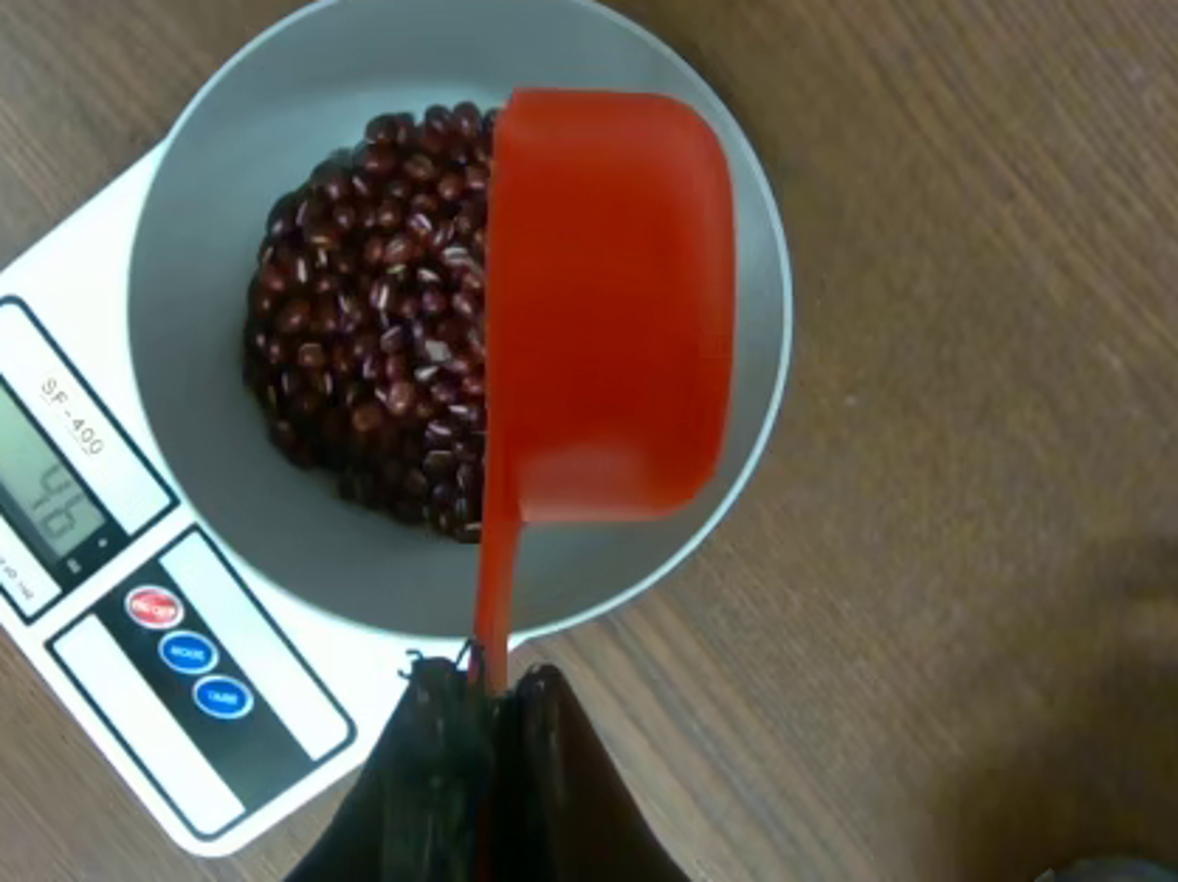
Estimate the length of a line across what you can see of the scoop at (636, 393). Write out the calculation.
Physical size ≈ 2.5 cm
Edge pixels: (488, 389), (727, 397)
Apparent size = √((727 - 488)² + (397 - 389)²) = 239 px
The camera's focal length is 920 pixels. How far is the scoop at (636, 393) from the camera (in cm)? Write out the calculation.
Distance = focal length · physical size / apparent size = 920 · 2.5 / 239 = 9.6 cm
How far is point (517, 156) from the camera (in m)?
0.096
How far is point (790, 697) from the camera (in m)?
0.250
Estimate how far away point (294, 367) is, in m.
0.195
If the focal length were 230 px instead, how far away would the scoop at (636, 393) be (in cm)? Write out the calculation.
Distance = focal length · physical size / apparent size = 230 · 2.5 / 239 = 2.4 cm
